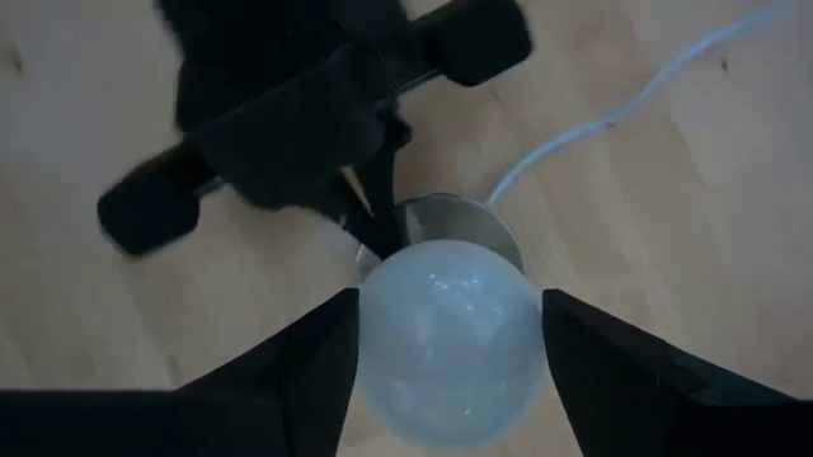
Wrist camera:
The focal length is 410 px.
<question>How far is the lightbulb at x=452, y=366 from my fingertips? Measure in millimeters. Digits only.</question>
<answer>17</answer>
